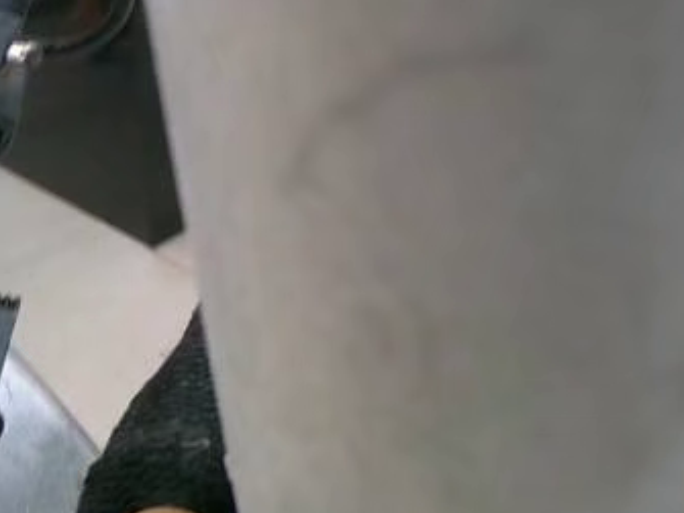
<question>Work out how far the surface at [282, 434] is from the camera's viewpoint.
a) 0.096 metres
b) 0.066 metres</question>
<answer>b) 0.066 metres</answer>
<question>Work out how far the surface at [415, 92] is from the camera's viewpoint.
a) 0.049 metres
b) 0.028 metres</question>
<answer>a) 0.049 metres</answer>
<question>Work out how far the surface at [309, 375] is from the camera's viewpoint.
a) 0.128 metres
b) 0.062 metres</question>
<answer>b) 0.062 metres</answer>
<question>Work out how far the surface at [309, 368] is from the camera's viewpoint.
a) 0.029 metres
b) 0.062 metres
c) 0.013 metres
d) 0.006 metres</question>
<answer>b) 0.062 metres</answer>
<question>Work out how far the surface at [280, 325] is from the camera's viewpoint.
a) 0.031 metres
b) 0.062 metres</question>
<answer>b) 0.062 metres</answer>
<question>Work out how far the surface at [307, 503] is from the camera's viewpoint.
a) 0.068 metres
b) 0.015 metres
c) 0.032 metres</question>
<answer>a) 0.068 metres</answer>
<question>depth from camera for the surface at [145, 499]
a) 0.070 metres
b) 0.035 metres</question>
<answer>a) 0.070 metres</answer>
